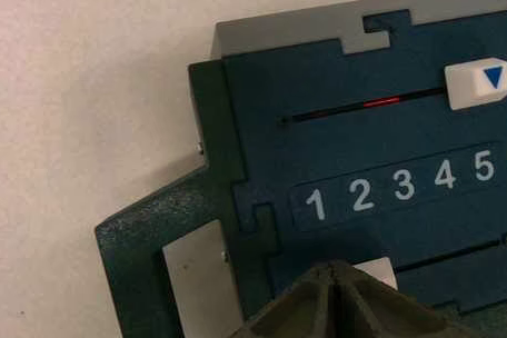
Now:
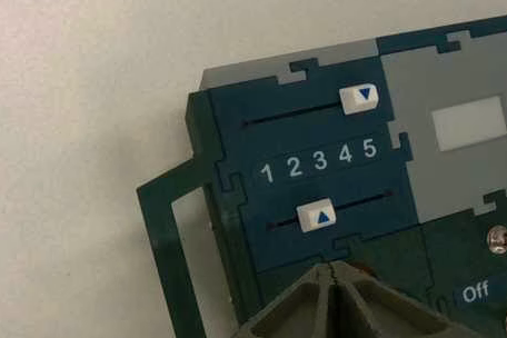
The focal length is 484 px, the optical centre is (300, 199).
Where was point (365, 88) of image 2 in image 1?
[493, 67]
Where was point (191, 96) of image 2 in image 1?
[195, 69]
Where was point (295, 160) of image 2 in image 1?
[363, 184]
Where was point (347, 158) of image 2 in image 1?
[447, 182]
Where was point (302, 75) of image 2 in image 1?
[384, 38]
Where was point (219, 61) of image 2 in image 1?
[245, 9]
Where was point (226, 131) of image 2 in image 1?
[250, 133]
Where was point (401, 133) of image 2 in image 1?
out of view
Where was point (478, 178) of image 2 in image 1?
out of view
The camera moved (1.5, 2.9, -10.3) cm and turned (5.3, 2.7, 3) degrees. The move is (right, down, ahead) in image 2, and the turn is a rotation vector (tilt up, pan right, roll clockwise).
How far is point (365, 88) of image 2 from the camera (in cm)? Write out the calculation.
In image 1: (493, 67)
Lens distortion: small
With the camera's turn undone = (493, 67) rotated by (-5.3, -2.7, -3) degrees = (458, 107)
Parallax in x = 458 - 365 = 93 px
Pixels from centre = 458 - 300 = 158 px
Depth = (focal length · move right - pixels from centre · move ahead) / parallax = (484 · 1.5 - 158 · (-10.3)) / 93 = (726 - (-1627.4)) / 93 = 2353.4 / 93 = 25.3 cm
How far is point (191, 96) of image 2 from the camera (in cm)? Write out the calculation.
In image 1: (195, 69)
Lens distortion: small
With the camera's turn undone = (195, 69) rotated by (-5.3, -2.7, -3) degrees = (168, 121)
Parallax in y = 121 - 96 = 25 px
Pixels from centre = 121 - 199 = -78 px
Depth = (focal length · move down - pixels from centre · move ahead) / parallax = (484 · 2.9 - (-78) · (-10.3)) / 25 = (1403.6 - 803.4) / 25 = 600.2 / 25 = 24.0 cm
